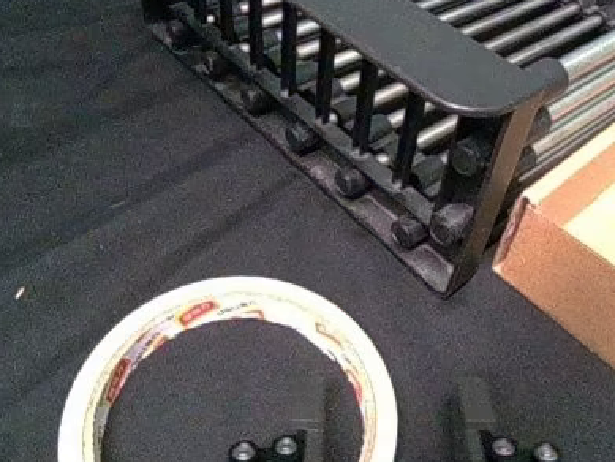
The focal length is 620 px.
I need to know which of the surface at <558, 208> and the surface at <381, 54> is farther from the camera.
surface at <558, 208>
I need to know which of the surface at <377, 421> and the surface at <603, 0> is farther from the camera.
surface at <603, 0>
I need to know which of the surface at <465, 181> and the surface at <353, 268> is farther from the camera.
surface at <353, 268>
Say the depth of the surface at <253, 350>. Use mm. Digits only.
203
